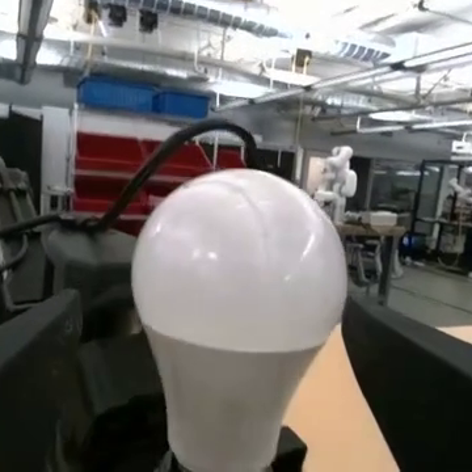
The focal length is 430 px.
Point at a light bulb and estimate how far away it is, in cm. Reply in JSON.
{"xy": [241, 277], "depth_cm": 10.1}
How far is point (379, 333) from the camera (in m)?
0.09
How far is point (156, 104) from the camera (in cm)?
324.4
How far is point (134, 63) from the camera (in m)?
4.43
